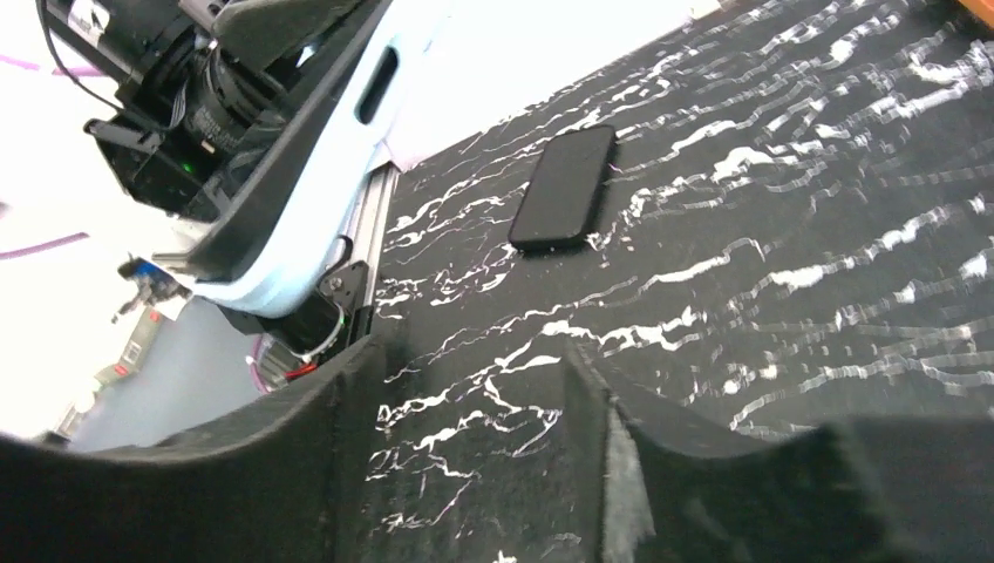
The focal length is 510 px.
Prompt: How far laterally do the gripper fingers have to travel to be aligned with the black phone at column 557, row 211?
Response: Right by 6.3cm.

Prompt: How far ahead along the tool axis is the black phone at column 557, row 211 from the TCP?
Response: 25.3cm.

